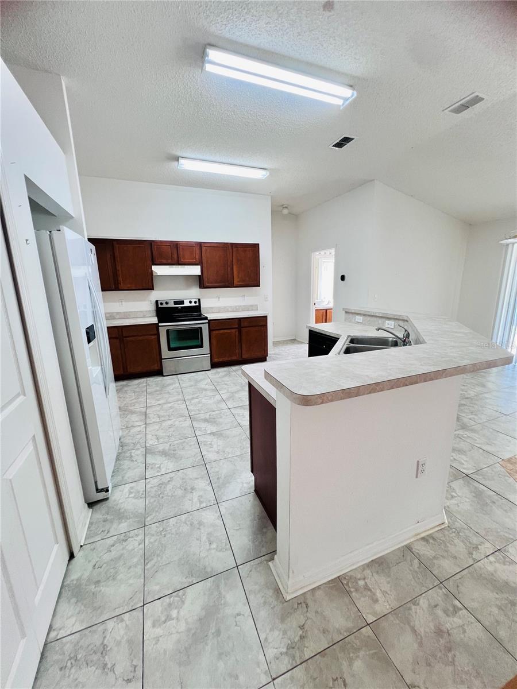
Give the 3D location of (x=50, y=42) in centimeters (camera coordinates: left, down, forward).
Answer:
(134, -195, 174)

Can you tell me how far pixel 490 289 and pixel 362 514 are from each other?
18.3 feet

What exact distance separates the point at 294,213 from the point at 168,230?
303 centimetres

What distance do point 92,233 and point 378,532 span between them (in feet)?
15.8

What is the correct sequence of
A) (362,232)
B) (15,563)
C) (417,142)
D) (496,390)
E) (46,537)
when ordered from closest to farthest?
(15,563), (46,537), (417,142), (496,390), (362,232)

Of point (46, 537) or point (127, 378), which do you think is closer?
point (46, 537)

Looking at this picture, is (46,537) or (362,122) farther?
(362,122)

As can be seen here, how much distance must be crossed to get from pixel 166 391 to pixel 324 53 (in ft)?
11.8

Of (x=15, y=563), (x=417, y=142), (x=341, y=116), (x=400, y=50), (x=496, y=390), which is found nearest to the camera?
(x=15, y=563)

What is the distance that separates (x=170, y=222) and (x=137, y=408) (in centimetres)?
297

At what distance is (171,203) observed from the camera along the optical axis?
433cm

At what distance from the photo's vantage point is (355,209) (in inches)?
176

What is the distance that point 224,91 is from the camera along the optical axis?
7.22 feet

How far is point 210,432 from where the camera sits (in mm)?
2625

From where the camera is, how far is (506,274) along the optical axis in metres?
4.70

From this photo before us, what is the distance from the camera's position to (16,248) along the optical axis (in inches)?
44.6

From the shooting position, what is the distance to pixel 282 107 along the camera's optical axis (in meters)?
2.39

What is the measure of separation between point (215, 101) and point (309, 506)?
3.09 meters

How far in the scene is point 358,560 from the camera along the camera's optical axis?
1.38 metres

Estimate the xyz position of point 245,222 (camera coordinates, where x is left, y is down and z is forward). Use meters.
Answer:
(0.24, -2.17, 4.83)

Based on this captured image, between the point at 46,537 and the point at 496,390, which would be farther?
the point at 496,390

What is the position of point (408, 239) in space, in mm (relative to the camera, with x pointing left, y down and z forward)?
(-2527, -1773, 4559)

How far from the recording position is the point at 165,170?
12.1ft
